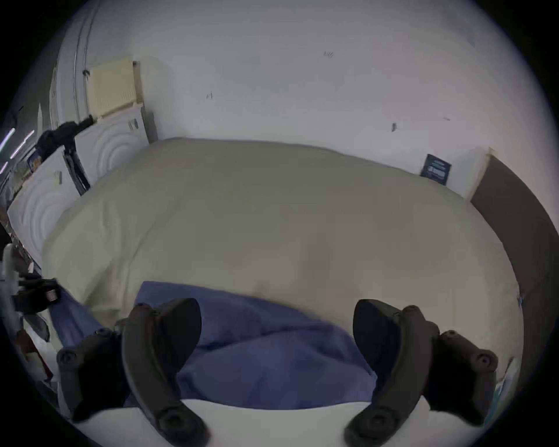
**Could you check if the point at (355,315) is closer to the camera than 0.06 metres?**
No

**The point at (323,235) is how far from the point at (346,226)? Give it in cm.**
The distance from the point at (346,226) to the point at (323,235) is 6.1 centimetres.

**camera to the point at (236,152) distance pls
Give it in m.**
In camera coordinates, the point at (236,152) has a depth of 0.607 metres.

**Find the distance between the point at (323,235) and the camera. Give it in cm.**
Looking through the camera, the point at (323,235) is about 30.3 centimetres away.

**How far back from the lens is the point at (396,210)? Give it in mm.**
From the viewpoint of this photo, the point at (396,210) is 372 millimetres away.

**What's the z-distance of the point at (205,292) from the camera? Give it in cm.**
From where the picture was taken, the point at (205,292) is about 20.8 centimetres away.

